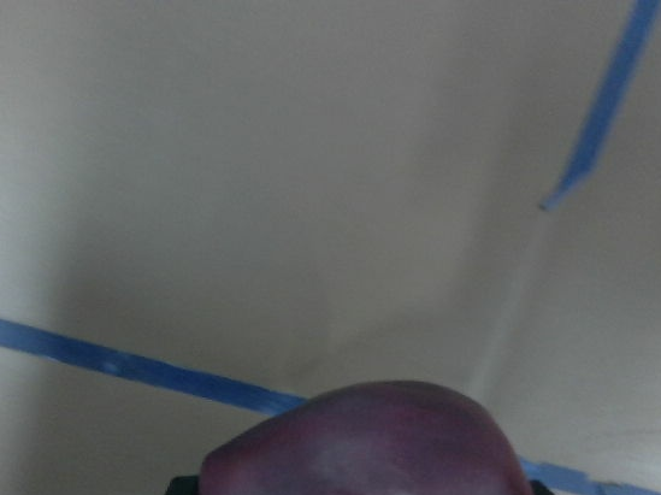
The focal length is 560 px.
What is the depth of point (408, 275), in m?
0.21
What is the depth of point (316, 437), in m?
0.14
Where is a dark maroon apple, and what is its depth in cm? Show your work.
Pixel: (387, 478)
Endpoints: (200, 479), (525, 479)
Apparent size = 525 - 200 = 325 px
Physical size ≈ 8.1 cm
Distance = focal length * physical size / apparent size = 560 * 8.1 / 325 = 14.0 cm
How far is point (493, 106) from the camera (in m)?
0.20
